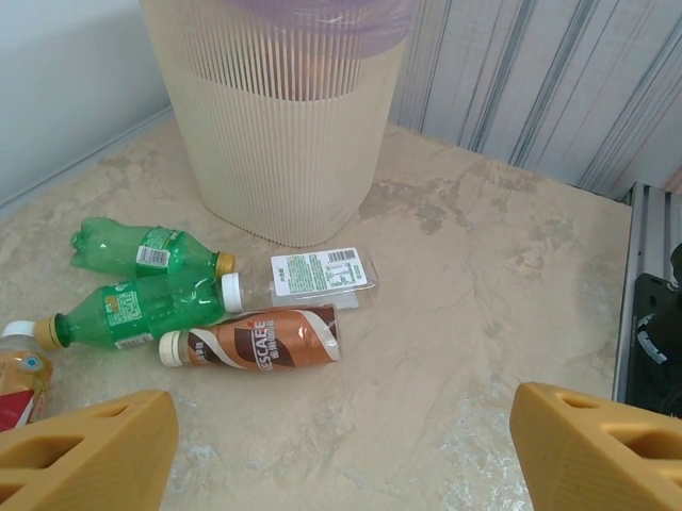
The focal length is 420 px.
- From the camera's point of view, which is nearer: the brown coffee bottle @ 256,341 or the white label @ 314,277?
= brown coffee bottle
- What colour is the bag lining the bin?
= Light purple
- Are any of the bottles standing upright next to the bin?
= No, they're lying down.
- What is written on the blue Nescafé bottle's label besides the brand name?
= The Nescafé bottle is brown rather than blue, and its label also has some Chinese characters.
